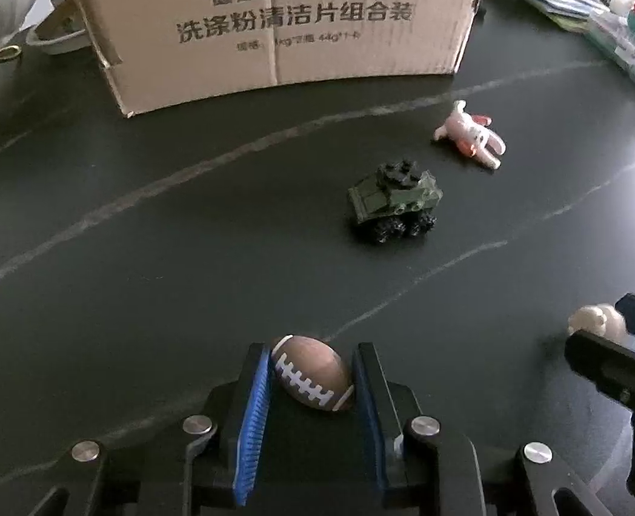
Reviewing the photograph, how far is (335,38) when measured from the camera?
0.194 m

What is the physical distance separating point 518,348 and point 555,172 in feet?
0.391

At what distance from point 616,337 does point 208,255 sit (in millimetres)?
184

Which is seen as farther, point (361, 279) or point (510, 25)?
point (510, 25)

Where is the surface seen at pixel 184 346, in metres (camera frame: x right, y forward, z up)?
(-0.055, 0.145, -0.036)

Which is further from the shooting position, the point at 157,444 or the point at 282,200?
the point at 282,200

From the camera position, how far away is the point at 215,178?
0.612 feet

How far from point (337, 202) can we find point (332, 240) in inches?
0.85

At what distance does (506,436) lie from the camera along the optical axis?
125mm

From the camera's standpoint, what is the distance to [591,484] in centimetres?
10.9

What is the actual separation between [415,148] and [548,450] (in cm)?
16.9

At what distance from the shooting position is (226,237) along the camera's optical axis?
169 mm

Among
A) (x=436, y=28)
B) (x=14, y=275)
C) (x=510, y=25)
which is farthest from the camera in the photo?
(x=510, y=25)

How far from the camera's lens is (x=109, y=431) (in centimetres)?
12.6

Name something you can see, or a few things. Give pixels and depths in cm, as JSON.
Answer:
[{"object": "small brown toy football", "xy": [312, 371], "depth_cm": 10.7}]

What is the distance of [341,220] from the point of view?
174 mm

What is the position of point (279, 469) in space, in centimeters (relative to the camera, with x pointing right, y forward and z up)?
(-1.4, 12.2, -7.8)

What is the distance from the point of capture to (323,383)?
0.349 ft
